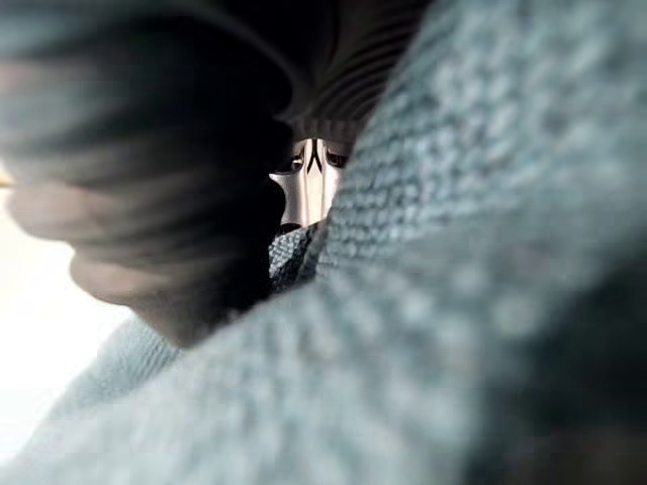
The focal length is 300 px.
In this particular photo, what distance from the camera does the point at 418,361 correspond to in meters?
0.047

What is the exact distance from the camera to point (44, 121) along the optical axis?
0.137ft

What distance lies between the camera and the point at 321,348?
2.02 inches

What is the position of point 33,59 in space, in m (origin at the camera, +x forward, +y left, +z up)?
(0.037, 0.035, 0.024)

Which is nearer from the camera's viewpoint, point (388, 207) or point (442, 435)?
point (442, 435)

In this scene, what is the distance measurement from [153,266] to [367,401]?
0.047 metres

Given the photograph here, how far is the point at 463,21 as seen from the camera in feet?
0.167

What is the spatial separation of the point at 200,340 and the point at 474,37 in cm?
7.8

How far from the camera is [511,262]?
1.94 inches

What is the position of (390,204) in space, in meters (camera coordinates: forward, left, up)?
(0.066, -0.016, 0.011)

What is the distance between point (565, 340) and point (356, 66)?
6.1cm

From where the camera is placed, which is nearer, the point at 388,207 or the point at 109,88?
the point at 109,88

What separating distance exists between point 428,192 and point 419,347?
0.031 meters

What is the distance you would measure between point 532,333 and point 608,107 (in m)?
0.038

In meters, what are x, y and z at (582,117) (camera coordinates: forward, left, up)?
(0.049, -0.043, 0.022)

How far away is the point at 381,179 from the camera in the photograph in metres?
0.066

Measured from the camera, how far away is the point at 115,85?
0.136 ft

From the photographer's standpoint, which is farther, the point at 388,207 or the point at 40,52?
the point at 388,207

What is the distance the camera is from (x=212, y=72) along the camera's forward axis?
0.149 feet

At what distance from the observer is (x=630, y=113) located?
0.045 meters
